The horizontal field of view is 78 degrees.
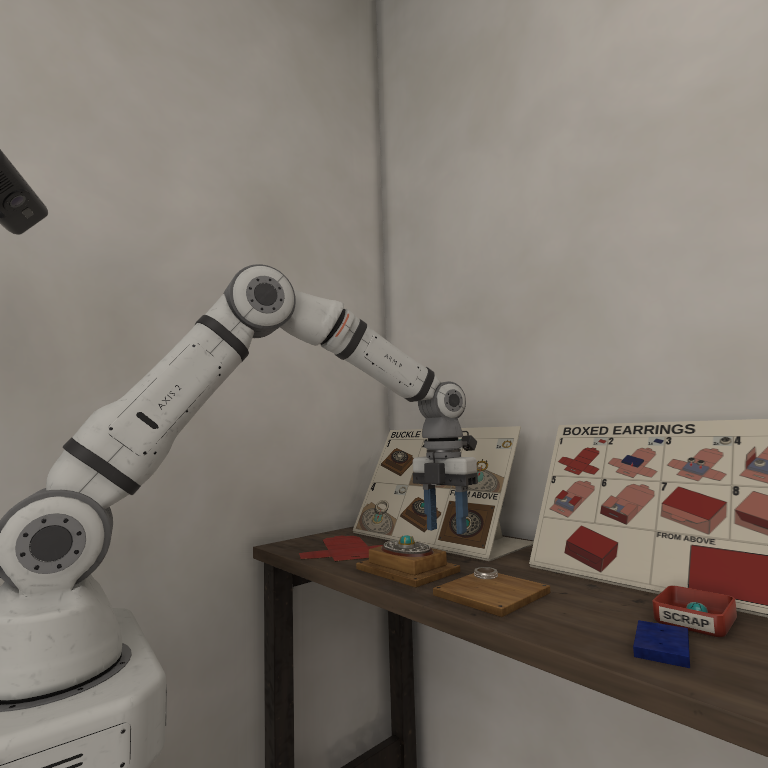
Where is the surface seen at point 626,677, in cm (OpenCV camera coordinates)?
(25.5, 30.9, 49.6)

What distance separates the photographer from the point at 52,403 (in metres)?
0.907

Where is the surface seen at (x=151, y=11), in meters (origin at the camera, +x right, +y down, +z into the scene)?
(-0.546, -0.874, 1.105)

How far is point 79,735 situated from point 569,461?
0.855 meters

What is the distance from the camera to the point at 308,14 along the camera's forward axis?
1.425m

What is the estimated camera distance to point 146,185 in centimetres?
106.1

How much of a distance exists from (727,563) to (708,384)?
12.79 inches

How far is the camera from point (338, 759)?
49.47 inches

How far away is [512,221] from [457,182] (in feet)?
0.789

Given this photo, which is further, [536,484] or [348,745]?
[348,745]

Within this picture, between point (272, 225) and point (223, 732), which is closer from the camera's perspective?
point (223, 732)

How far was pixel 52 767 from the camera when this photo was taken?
455mm

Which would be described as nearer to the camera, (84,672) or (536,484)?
(84,672)

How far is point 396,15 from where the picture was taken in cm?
154.9

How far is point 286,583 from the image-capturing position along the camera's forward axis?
1.098 metres

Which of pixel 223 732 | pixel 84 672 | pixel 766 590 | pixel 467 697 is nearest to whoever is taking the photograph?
pixel 84 672

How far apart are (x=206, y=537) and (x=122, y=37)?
1143 mm

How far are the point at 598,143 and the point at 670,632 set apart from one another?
37.56 inches

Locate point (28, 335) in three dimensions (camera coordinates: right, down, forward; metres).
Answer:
(-0.673, -0.092, 0.892)

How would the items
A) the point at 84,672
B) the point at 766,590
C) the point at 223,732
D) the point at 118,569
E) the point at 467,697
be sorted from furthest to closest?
the point at 467,697
the point at 223,732
the point at 118,569
the point at 766,590
the point at 84,672

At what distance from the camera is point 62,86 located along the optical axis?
96.8 centimetres

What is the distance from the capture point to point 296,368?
4.204 ft

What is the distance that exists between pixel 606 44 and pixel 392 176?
68.2cm
